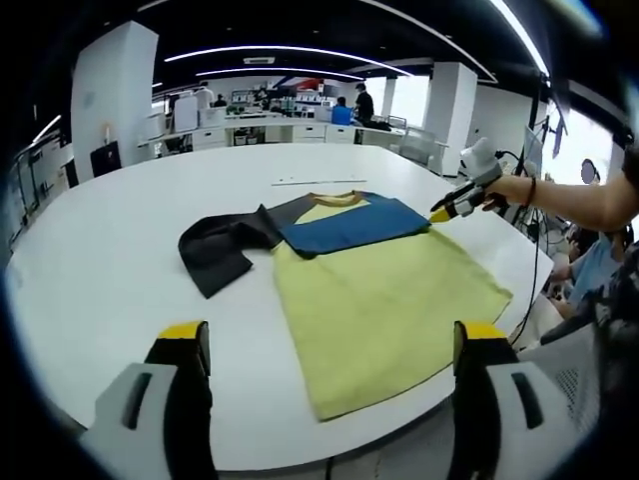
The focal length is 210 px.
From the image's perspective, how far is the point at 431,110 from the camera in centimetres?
376.9

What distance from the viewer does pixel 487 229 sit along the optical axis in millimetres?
490

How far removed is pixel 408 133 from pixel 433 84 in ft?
7.80

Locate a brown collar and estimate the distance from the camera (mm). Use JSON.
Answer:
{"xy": [346, 200], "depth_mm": 502}

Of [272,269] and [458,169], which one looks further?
[458,169]

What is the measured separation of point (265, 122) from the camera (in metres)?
2.29

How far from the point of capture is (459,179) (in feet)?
13.38

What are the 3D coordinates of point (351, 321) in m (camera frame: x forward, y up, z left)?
(0.240, -0.104, -0.028)

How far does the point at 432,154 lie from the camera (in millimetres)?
2523

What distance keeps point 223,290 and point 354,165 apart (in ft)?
2.22

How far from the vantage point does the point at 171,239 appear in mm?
325

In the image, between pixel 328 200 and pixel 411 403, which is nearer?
pixel 411 403

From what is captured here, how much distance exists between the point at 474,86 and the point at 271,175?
205.78 inches

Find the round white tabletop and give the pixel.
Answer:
(100, 260)

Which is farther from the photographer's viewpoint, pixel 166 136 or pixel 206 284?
pixel 166 136

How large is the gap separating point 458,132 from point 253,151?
15.026 ft

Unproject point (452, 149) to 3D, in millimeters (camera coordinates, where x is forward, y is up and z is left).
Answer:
(3784, 1881, -2719)

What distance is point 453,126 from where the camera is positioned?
11.351ft

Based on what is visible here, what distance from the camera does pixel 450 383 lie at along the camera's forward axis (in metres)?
0.17
